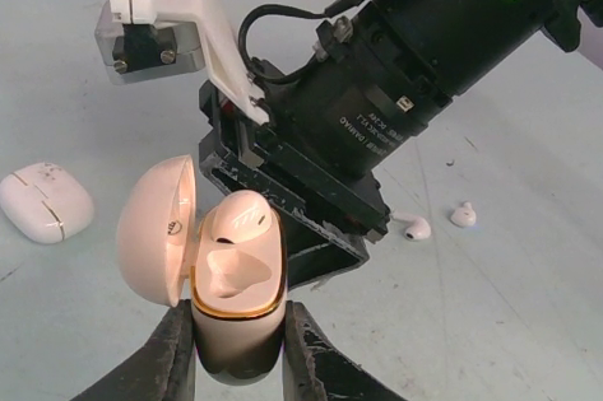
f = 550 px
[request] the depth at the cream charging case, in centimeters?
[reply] 12.0cm
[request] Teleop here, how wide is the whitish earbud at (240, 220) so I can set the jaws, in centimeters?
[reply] 1.5cm
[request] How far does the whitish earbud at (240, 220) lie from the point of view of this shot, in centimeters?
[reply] 13.8cm
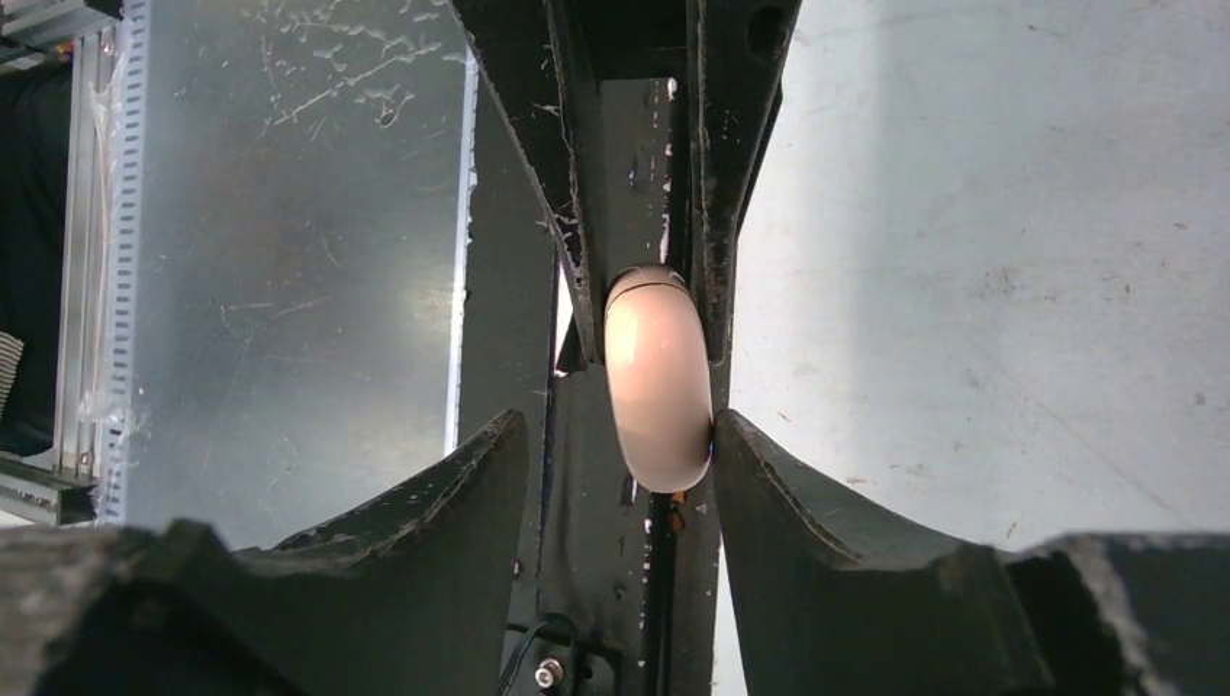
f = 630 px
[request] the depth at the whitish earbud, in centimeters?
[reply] 13.3cm
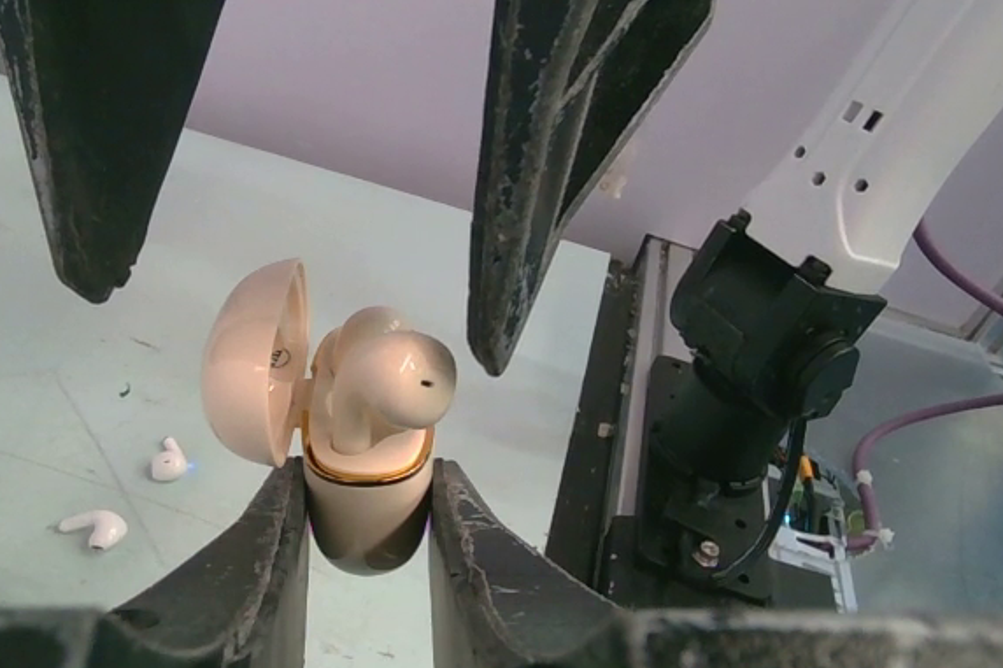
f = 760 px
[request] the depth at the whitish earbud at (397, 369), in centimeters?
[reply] 11.1cm
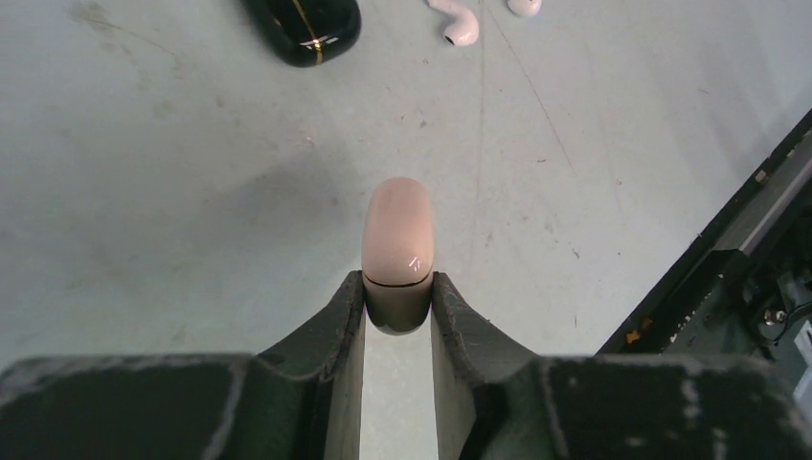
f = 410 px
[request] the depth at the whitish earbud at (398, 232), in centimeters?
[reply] 12.6cm
